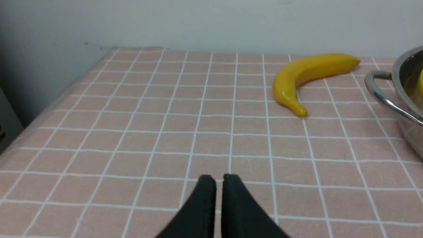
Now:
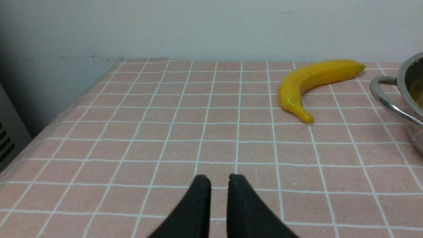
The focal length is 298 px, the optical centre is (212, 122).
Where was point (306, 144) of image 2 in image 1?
[300, 138]
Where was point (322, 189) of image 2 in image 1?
[315, 183]
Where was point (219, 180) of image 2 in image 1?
[214, 172]
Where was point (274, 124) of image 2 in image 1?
[269, 117]
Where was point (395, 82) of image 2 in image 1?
[389, 77]
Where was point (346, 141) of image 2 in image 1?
[339, 135]
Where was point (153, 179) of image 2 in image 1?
[147, 171]
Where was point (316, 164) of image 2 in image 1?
[310, 158]
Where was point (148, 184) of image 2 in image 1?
[141, 176]
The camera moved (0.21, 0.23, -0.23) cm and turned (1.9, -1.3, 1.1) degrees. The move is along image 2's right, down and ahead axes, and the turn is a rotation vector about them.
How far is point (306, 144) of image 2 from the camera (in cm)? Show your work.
Match in image 1: (300, 138)
Lens distortion: small
Corrected for the turn = (300, 138) rotated by (-1.9, 1.3, -1.1) degrees = (308, 146)
Parallax in x = 308 - 306 = 2 px, too small to triangulate
Estimated depth ~ 36.0 cm
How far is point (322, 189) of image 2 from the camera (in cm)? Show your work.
Match in image 1: (315, 183)
Lens distortion: small
Corrected for the turn = (315, 183) rotated by (-1.9, 1.3, -1.1) degrees = (325, 192)
Parallax in x = 325 - 322 = 3 px, too small to triangulate
Estimated depth ~ 30.2 cm
